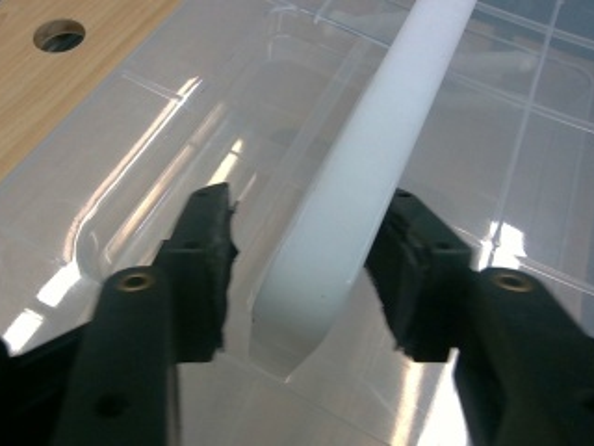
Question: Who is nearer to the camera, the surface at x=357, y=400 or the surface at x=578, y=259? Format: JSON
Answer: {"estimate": "surface at x=357, y=400"}

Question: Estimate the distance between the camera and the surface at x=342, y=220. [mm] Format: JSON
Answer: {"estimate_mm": 89}

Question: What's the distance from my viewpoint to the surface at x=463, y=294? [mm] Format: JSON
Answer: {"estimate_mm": 82}

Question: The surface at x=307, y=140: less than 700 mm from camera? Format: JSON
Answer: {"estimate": true}

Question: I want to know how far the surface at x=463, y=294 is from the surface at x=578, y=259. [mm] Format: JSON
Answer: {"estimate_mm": 303}

